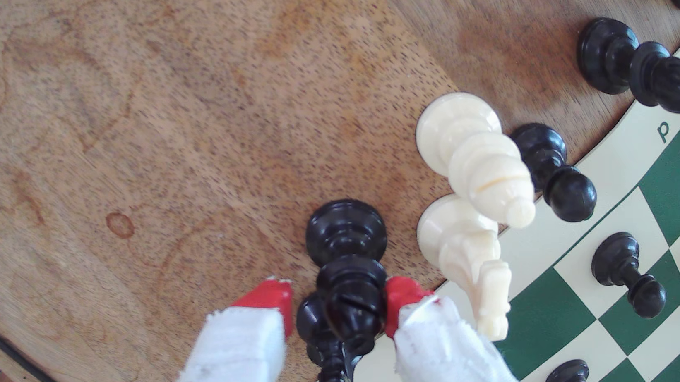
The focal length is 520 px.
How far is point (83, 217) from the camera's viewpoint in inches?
4.96

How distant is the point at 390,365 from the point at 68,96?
0.125m

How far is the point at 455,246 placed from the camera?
11.7 centimetres

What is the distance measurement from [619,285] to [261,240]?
0.357 feet

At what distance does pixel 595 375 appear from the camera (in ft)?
0.551

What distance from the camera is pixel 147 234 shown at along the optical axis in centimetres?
12.9

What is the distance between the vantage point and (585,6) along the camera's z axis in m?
0.108

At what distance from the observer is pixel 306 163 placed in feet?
0.404

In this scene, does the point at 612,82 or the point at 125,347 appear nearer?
the point at 612,82

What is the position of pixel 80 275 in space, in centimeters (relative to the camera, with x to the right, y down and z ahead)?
(-7.8, 2.6, 13.4)

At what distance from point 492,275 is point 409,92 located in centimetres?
4.6

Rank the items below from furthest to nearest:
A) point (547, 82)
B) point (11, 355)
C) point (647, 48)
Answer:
1. point (11, 355)
2. point (547, 82)
3. point (647, 48)

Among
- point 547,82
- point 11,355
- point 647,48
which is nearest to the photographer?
point 647,48

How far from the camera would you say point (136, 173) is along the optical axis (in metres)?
0.122

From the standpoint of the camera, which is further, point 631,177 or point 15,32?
point 631,177

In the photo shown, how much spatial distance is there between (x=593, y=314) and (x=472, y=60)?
0.327 ft

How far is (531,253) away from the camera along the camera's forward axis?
137 mm

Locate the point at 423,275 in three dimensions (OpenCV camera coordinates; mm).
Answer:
(23, 23, 139)

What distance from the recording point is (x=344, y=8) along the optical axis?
0.107 meters

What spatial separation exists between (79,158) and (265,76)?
0.055m

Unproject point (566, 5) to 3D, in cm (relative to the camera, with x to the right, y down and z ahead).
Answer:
(5.6, -4.6, 10.8)

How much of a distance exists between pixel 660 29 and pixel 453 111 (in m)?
0.072

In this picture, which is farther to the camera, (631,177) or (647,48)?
(631,177)
